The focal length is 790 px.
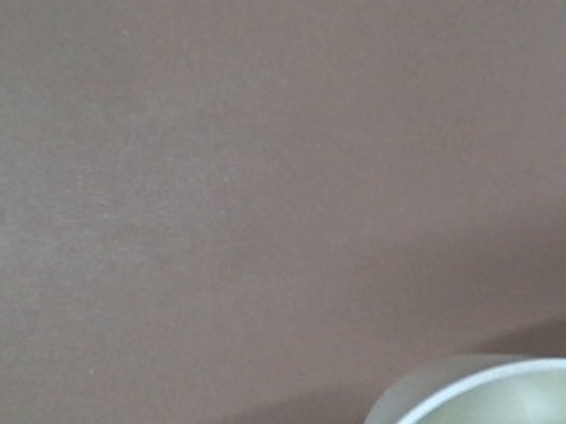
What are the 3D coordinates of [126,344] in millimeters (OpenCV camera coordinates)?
(-52, 45, 271)

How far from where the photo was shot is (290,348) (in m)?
0.265

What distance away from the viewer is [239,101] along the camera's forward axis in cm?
27.0

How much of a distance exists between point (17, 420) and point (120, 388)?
0.119 ft

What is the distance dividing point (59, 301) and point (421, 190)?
0.127m

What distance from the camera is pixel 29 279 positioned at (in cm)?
27.5

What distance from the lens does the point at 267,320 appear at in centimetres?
26.6

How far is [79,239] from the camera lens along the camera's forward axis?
27.4 cm

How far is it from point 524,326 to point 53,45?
0.606ft

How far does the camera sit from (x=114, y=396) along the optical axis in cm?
27.1

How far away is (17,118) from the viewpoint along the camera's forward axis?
0.277 metres

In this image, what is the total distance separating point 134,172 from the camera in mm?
273

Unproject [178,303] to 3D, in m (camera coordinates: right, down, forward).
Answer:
(-0.034, 0.031, 0.270)

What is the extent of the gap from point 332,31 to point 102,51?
78 mm

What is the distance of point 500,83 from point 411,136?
35 mm

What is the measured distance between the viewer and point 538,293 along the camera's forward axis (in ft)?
0.843

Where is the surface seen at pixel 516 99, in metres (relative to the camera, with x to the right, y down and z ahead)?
(0.079, -0.038, 0.260)

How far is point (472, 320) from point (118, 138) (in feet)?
0.439
